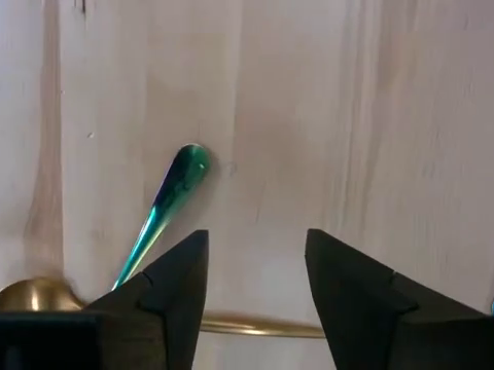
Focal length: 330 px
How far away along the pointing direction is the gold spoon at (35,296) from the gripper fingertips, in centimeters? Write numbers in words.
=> Five centimetres.
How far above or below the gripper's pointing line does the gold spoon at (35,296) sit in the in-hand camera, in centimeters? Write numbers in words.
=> Down six centimetres.
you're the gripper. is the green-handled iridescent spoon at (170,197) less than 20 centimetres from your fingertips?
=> Yep.
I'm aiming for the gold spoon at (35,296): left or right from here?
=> Left.
